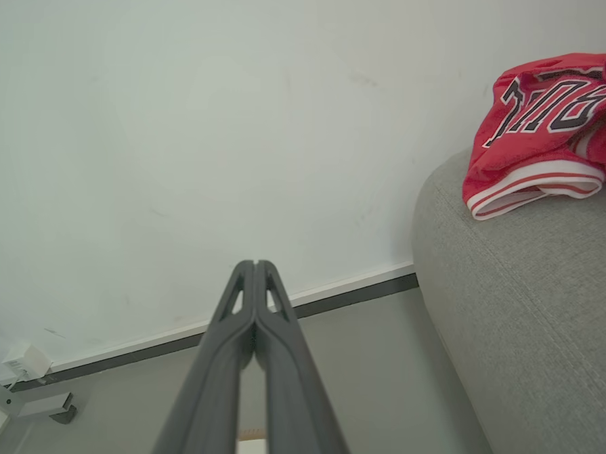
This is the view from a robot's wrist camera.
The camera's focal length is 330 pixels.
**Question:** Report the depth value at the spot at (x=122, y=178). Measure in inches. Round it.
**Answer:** Roughly 22 in from the viewpoint.

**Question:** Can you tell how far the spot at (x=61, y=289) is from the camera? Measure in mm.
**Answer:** 693 mm or so.

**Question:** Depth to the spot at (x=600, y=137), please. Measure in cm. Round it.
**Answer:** Roughly 26 cm from the viewpoint.

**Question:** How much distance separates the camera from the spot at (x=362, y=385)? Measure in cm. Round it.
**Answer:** It's about 58 cm away.

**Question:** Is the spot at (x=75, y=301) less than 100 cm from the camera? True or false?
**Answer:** true

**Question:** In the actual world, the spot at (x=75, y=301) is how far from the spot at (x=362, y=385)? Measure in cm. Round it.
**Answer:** Looks like 67 cm.

